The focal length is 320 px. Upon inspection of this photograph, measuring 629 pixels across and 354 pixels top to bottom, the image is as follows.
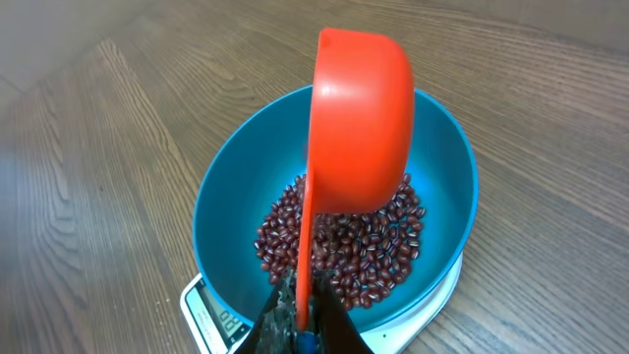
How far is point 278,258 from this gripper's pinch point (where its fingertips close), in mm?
130

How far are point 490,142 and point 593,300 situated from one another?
13.5 cm

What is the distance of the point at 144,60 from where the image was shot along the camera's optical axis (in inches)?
23.76

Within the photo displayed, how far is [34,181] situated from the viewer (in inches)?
19.20

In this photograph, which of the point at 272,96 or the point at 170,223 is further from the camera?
the point at 272,96

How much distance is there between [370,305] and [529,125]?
0.698 feet

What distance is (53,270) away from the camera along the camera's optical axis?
1.198 ft

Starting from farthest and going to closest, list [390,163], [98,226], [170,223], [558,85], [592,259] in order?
[98,226], [170,223], [558,85], [592,259], [390,163]

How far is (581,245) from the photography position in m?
0.21

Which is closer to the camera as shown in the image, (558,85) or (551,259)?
(551,259)

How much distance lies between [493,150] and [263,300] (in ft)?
0.73

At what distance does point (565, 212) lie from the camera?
227mm

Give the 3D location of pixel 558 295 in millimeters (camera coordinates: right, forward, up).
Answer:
(158, 202, -77)

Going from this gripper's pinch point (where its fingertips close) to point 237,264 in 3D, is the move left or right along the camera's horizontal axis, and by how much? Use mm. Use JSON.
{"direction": "left", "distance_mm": 48}

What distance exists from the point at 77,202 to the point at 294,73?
13.30 inches

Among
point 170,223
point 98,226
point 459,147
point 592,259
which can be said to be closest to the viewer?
point 459,147

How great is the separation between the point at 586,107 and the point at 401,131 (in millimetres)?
266

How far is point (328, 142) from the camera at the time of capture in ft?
0.32

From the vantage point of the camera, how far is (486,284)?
0.22 metres

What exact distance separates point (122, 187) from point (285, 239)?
29.1 cm

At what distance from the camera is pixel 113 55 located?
66.7 centimetres

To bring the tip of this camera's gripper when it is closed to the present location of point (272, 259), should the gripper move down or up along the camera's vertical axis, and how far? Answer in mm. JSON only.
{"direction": "down", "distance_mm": 23}

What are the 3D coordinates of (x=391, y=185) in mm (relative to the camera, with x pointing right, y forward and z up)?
(27, 106, -3)

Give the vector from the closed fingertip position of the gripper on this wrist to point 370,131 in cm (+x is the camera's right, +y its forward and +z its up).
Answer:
(1.8, 0.2, 4.8)

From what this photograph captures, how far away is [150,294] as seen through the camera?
0.997ft

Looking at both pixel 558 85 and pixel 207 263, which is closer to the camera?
pixel 207 263

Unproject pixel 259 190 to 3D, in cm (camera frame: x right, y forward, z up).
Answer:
(-4.1, 25.1, -1.2)
